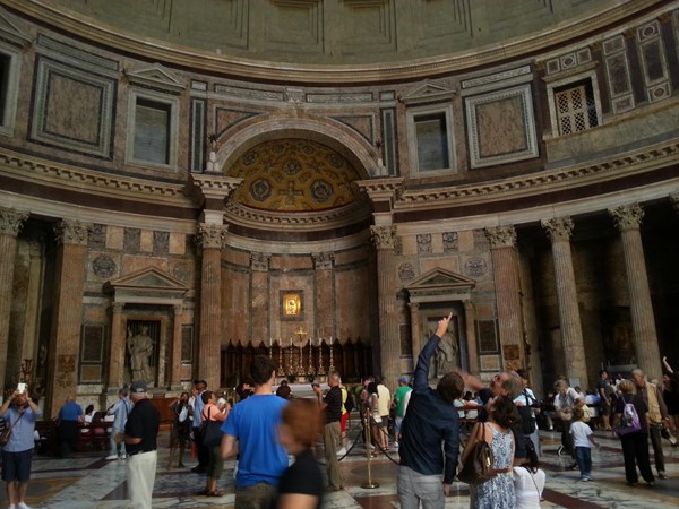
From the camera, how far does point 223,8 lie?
24.0 meters

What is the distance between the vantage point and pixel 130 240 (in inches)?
795

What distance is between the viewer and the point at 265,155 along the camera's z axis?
24.0m

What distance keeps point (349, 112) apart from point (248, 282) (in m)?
8.23

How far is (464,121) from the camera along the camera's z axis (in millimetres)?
22750

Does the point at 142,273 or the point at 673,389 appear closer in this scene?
the point at 673,389

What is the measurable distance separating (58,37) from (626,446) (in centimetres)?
2102

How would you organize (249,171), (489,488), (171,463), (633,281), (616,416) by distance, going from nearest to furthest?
(489,488), (616,416), (171,463), (633,281), (249,171)

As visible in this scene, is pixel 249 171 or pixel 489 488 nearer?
pixel 489 488

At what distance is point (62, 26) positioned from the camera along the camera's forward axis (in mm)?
19891

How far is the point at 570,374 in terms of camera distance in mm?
19469

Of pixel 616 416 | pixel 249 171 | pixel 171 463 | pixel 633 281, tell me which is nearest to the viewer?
pixel 616 416

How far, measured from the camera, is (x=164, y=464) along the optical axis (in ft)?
38.1

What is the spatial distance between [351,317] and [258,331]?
12.8ft

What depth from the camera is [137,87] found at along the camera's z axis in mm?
21422

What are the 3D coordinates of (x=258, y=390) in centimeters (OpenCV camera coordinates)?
(-58, 98, 405)

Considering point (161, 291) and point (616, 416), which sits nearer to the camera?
point (616, 416)

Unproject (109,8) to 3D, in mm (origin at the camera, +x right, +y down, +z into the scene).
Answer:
(-8795, -9400, 21625)

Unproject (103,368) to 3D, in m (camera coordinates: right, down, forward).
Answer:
(-7.82, 3.77, 18.77)

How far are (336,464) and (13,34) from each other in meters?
18.2

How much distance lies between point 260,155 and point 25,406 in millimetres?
17875

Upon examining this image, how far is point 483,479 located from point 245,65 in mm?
21620

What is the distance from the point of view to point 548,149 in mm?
21297
